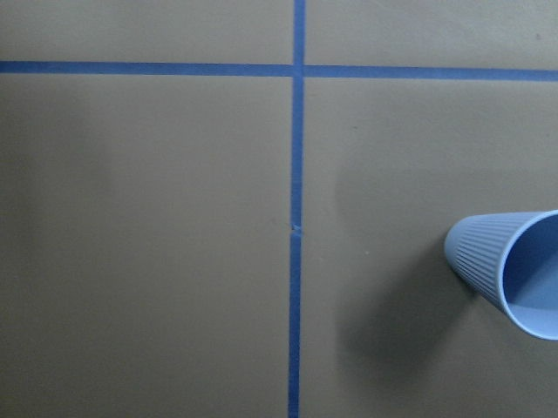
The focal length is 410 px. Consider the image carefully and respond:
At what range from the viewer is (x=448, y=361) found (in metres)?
0.357

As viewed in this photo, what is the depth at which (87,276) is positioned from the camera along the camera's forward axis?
0.343 m

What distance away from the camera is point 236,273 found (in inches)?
13.65

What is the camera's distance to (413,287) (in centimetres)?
35.2

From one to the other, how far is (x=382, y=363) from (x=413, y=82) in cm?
24.4

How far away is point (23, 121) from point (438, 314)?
1.273 feet

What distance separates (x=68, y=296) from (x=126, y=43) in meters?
0.218

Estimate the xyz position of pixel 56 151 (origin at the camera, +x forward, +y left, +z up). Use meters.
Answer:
(0.336, 0.185, 0.050)

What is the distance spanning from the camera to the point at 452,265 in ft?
1.098

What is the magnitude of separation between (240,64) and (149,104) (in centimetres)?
8.2

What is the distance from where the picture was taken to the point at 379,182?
13.58 inches

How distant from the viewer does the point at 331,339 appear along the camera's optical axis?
353 mm

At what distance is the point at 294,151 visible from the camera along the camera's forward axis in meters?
0.341

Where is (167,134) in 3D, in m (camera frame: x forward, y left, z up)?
(0.337, 0.093, 0.064)

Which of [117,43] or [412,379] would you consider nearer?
[117,43]

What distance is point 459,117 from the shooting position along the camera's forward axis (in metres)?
0.343

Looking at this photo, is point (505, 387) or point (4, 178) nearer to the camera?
point (4, 178)

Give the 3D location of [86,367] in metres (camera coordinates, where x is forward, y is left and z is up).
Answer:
(0.348, 0.166, -0.134)

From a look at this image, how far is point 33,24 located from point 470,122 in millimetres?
370

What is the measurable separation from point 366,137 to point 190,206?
0.524 feet
